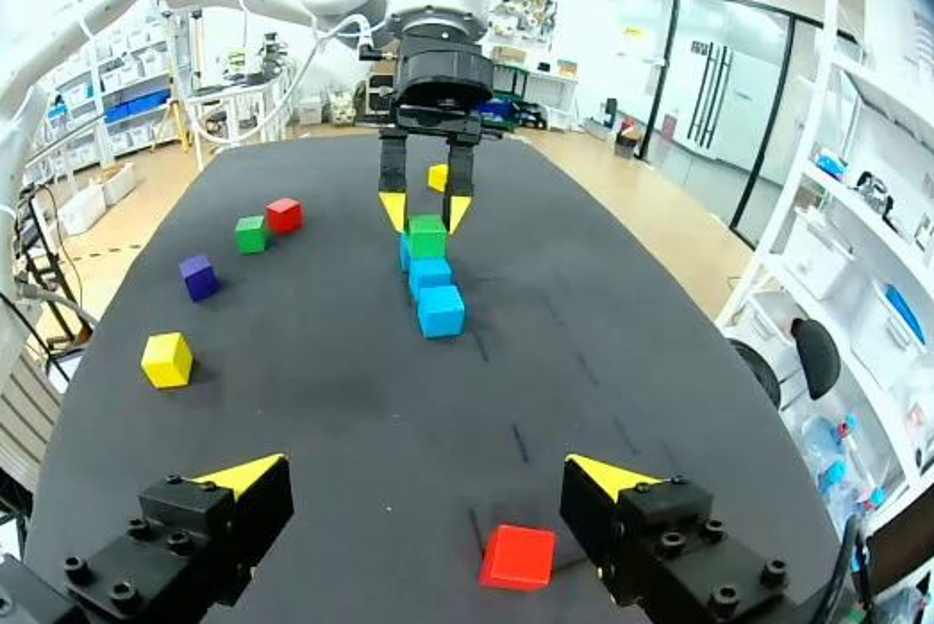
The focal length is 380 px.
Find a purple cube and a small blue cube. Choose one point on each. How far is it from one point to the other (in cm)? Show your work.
Purple cube: pixel (197, 270), depth: about 29.7 cm
Small blue cube: pixel (438, 306), depth: about 29.1 cm
Gap across the image: about 22.8 cm
Depth gap = 29.7 - 29.1 = 0.6 cm
Total distance = sqrt(gap across the image^2 + depth gap^2) = sqrt(22.8^2 + 0.6^2) = 22.8 cm
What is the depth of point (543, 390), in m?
0.277
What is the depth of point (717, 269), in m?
2.058
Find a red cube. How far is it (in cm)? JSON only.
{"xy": [518, 555], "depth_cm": 16.0}
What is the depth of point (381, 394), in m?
0.262
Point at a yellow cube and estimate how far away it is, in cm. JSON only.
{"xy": [168, 360], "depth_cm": 22.1}
